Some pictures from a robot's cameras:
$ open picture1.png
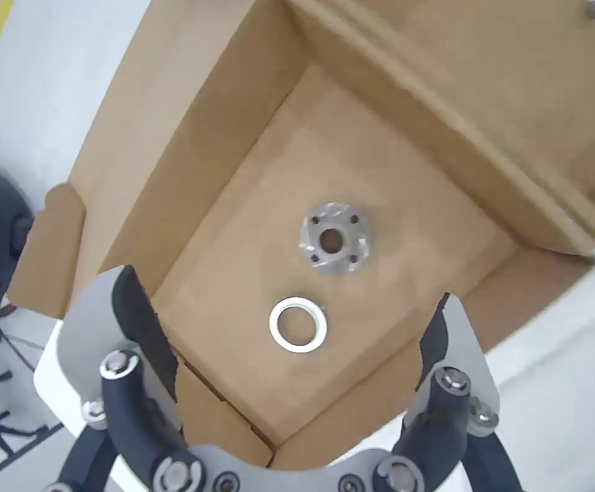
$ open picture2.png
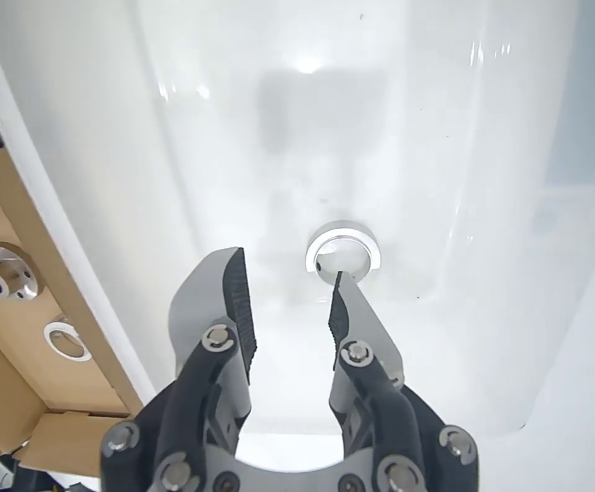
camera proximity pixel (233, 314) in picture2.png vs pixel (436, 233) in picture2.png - Pixel (233, 314) in picture2.png
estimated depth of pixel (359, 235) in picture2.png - 0.189 m
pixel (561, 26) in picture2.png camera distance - 0.145 m
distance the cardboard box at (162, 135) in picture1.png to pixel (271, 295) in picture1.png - 0.149 m
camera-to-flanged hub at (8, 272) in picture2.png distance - 0.226 m
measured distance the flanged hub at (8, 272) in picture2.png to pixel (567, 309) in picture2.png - 0.444 m
